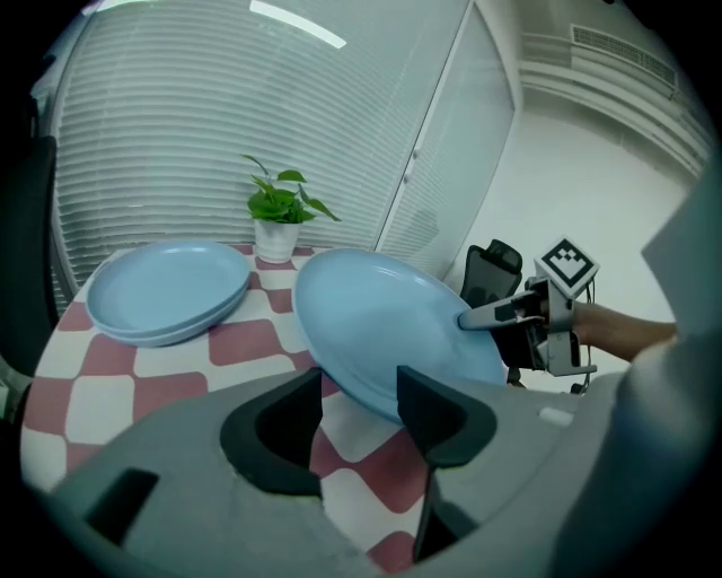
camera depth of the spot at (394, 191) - 64.7 centimeters
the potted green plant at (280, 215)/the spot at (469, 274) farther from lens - The spot at (469, 274)
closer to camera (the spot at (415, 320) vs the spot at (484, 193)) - The spot at (415, 320)
